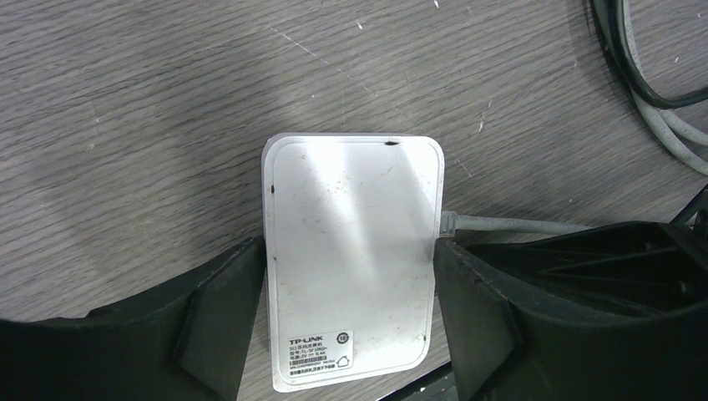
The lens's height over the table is 147 mm.
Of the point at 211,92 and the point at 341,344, the point at 341,344 is higher.
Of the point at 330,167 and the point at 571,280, the point at 571,280 is higher.
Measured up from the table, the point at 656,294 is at 66 mm.
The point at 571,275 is 45 mm above the table.
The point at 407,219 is 23 mm above the table.
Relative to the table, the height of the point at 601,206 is 0 mm.
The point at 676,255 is 65 mm above the table.
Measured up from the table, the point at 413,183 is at 23 mm.
